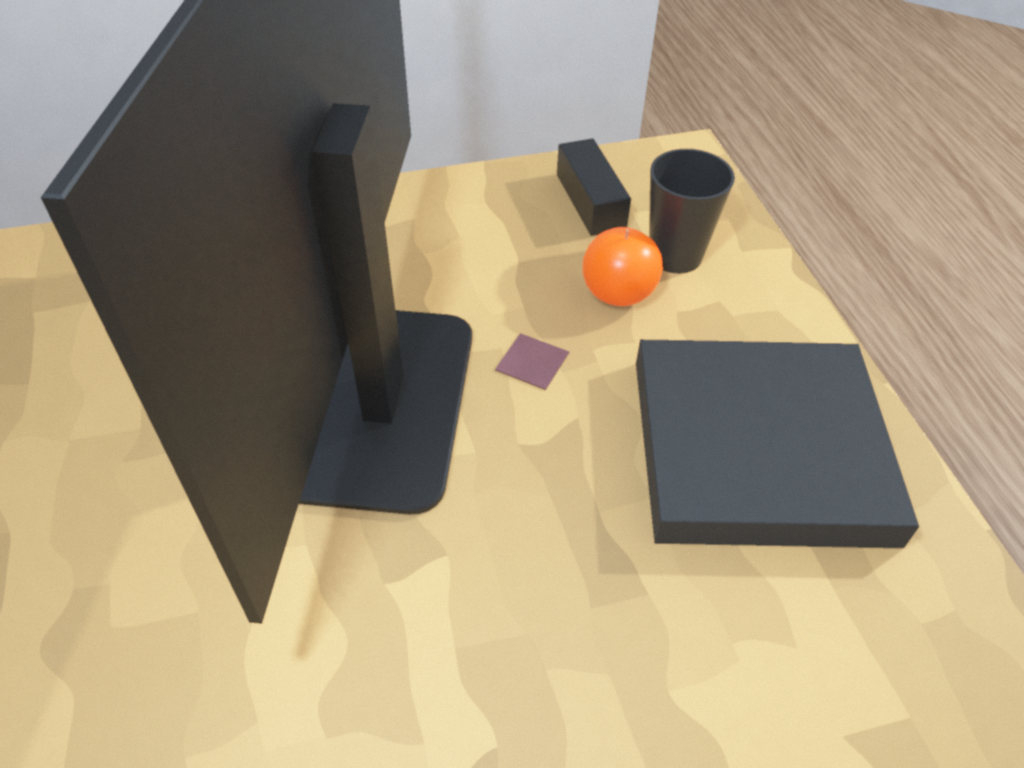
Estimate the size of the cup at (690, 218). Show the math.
Real size ≈ 11.9 cm
Edge pixels: (689, 271), (693, 149)
Apparent size = √((693 - 689)² + (271 - 149)²) = 122 px
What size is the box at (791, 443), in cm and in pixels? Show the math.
Real size ≈ 20.0 cm
Edge pixels: (644, 441), (892, 446)
Apparent size = √((892 - 644)² + (446 - 441)²) = 248 px
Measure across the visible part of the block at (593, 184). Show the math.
Real size ≈ 5.4 cm
Edge pixels: (570, 197), (615, 173)
Apparent size = √((615 - 570)² + (197 - 173)²) = 51 px
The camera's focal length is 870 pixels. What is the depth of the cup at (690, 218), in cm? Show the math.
Depth = focal length · real size / apparent size = 870 · 11.9 / 122 = 84.9 cm
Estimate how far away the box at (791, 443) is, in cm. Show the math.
Depth = focal length · real size / apparent size = 870 · 20.0 / 248 = 70.2 cm
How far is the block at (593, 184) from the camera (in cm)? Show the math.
Depth = focal length · real size / apparent size = 870 · 5.4 / 51 = 92.1 cm
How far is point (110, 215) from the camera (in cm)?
31.2
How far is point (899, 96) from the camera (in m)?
2.245
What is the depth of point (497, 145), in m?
1.259
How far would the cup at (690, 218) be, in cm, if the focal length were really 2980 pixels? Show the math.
Depth = focal length · real size / apparent size = 2980 · 11.9 / 122 = 290.7 cm
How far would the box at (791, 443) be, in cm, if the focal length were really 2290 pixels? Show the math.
Depth = focal length · real size / apparent size = 2290 · 20.0 / 248 = 184.7 cm
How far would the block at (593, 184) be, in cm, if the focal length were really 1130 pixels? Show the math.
Depth = focal length · real size / apparent size = 1130 · 5.4 / 51 = 119.6 cm
